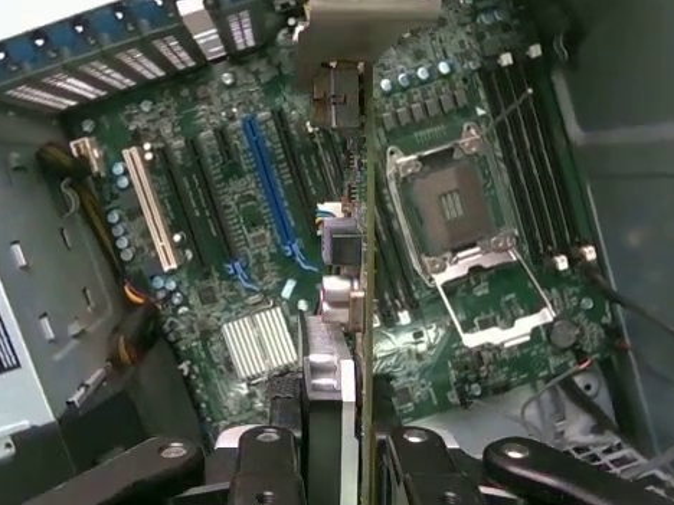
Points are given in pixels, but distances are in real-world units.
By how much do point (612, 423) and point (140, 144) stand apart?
16.02 inches

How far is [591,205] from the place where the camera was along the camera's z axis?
0.405 m

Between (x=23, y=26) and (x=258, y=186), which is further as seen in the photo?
(x=258, y=186)

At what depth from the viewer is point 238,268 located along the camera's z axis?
0.381m

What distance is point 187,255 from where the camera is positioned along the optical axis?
0.388 meters

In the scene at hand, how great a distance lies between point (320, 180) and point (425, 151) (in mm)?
74

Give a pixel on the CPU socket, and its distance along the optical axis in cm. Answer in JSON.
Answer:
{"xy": [464, 219], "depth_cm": 40.2}

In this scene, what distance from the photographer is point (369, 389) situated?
0.130 meters

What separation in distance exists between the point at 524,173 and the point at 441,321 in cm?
11.9

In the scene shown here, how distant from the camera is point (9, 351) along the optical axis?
9.62 inches

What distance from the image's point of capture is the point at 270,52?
0.375 m

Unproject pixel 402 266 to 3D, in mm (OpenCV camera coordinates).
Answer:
(45, 10, 402)

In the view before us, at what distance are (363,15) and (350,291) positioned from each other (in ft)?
0.222

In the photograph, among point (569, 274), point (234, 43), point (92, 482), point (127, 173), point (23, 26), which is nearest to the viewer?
point (92, 482)

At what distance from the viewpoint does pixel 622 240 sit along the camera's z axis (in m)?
0.385

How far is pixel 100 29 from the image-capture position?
25.4cm

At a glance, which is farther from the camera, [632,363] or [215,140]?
[632,363]

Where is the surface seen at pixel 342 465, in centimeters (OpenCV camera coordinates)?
(0.1, 4.6, 12.6)
